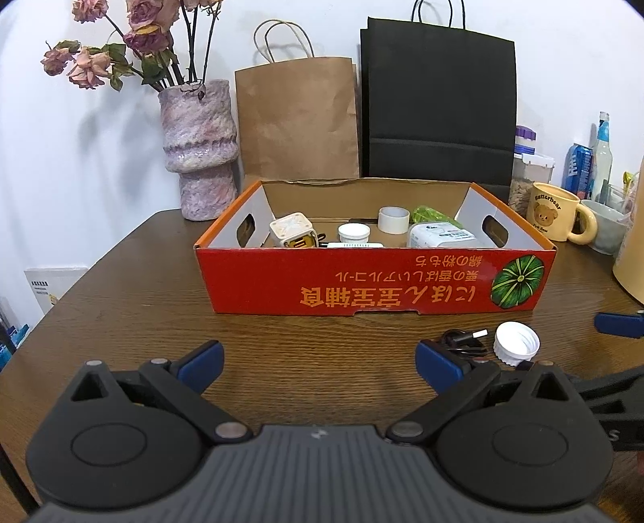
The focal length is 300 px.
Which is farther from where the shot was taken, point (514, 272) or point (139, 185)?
point (139, 185)

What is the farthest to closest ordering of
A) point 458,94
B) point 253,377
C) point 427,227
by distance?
point 458,94 → point 427,227 → point 253,377

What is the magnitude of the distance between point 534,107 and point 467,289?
1.774ft

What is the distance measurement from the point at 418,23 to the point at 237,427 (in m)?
0.523

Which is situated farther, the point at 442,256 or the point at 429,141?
the point at 429,141

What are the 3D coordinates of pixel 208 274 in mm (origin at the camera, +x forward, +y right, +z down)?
(251, -98, 5)

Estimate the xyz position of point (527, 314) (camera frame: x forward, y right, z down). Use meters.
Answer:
(0.252, 0.212, 0.047)

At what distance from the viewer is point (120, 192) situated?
0.593 m

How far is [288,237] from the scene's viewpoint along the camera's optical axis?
0.307 metres

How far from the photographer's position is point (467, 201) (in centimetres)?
41.8

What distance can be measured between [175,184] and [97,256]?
1.206 ft

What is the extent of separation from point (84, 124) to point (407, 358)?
0.819m

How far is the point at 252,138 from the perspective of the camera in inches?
19.14

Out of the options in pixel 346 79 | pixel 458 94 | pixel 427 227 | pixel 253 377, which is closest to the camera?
pixel 253 377

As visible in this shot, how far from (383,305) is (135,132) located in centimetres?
62.8

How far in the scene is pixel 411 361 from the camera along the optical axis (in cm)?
21.8

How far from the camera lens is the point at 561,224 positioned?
0.378 metres

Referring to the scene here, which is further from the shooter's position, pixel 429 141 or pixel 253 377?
pixel 429 141

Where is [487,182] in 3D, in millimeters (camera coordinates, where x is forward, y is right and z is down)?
(441, 286, -148)

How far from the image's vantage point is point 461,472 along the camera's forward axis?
4.2 centimetres

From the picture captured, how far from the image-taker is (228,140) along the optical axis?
17.98 inches

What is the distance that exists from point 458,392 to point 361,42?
1.778 ft

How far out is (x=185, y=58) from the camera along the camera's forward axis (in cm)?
44.5
